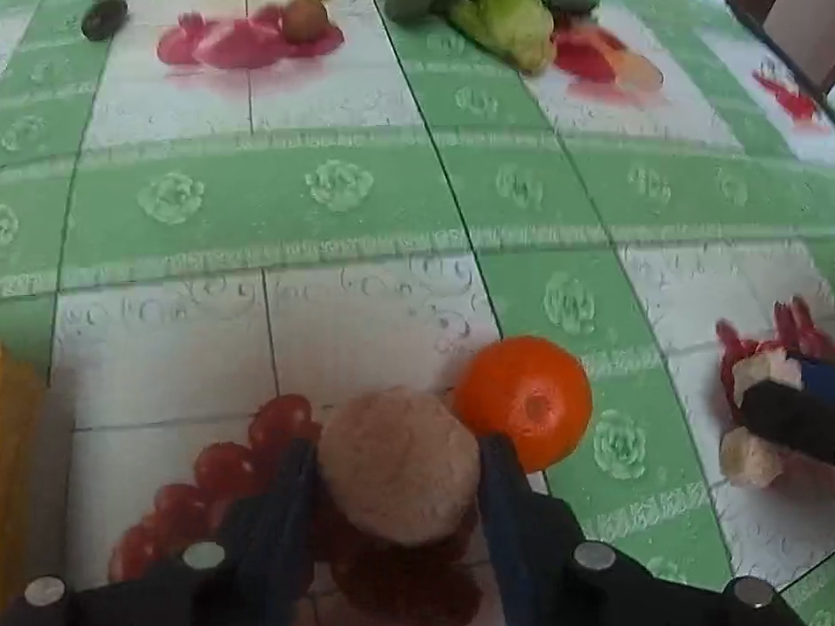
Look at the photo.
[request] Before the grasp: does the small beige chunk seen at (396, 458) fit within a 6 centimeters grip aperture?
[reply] Yes.
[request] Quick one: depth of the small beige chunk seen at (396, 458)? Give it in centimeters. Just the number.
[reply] 11.2
